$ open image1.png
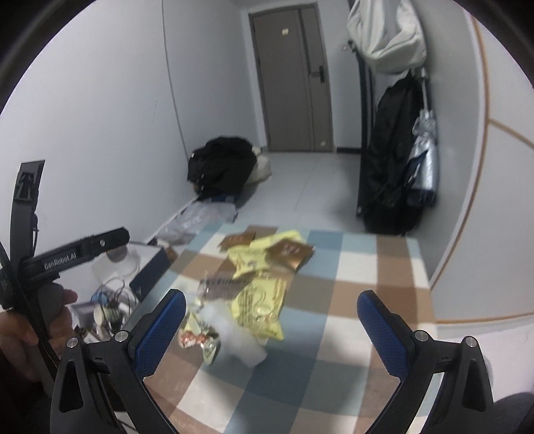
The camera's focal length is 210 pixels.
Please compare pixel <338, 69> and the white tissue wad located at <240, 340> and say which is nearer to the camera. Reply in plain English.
Out of pixel <338, 69> and the white tissue wad located at <240, 340>, closest to the camera is the white tissue wad located at <240, 340>.
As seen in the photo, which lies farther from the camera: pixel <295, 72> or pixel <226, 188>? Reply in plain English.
In this photo, of pixel <295, 72> and pixel <226, 188>, the more distant one is pixel <295, 72>.
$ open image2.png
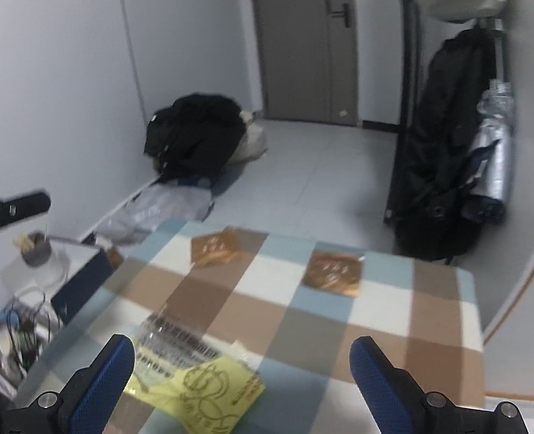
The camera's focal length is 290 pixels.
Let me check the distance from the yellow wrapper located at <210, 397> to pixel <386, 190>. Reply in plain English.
Taking depth into account, the yellow wrapper located at <210, 397> and pixel <386, 190> are 134 cm apart.
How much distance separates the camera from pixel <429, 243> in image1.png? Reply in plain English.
Pixel <429, 243> in image1.png lies at roughly 37 cm from the camera.
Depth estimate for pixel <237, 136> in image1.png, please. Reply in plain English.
Pixel <237, 136> in image1.png appears at a camera distance of 189 cm.
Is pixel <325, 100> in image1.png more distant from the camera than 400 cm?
no
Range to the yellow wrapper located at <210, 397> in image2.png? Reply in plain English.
From where the picture was taken, the yellow wrapper located at <210, 397> in image2.png is about 18 cm away.
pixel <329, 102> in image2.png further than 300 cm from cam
no
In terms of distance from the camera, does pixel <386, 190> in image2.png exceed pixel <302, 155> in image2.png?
no
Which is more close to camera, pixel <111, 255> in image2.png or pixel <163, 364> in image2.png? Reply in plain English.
Comparing pixel <111, 255> in image2.png and pixel <163, 364> in image2.png, the smaller distance from the camera belongs to pixel <163, 364> in image2.png.
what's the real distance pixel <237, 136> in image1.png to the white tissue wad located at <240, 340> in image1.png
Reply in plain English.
Going straight from pixel <237, 136> in image1.png to the white tissue wad located at <240, 340> in image1.png covers 203 cm.
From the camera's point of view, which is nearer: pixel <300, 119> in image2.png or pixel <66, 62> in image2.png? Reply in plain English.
Between pixel <300, 119> in image2.png and pixel <66, 62> in image2.png, the one that comes first in depth is pixel <66, 62> in image2.png.
